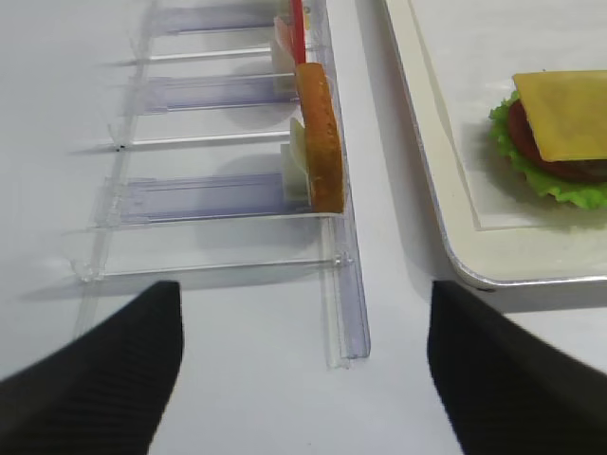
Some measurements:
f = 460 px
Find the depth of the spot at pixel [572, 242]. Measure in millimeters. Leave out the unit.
309

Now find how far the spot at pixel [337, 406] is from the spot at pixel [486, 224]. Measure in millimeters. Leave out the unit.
157

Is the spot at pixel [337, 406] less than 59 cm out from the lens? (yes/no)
yes

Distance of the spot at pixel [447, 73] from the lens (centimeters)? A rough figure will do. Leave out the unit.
41

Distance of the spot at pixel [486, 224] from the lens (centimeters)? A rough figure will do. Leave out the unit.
32

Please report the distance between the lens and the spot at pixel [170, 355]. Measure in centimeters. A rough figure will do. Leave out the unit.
11

